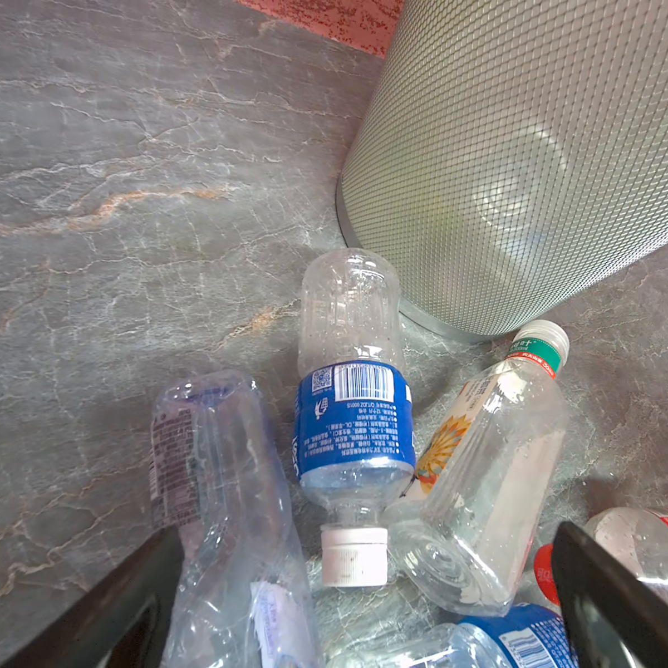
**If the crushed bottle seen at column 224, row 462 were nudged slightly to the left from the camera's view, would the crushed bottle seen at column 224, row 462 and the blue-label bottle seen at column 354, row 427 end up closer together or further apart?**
Further apart.

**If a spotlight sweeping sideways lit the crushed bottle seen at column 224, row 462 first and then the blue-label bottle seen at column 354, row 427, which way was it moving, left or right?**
Right.

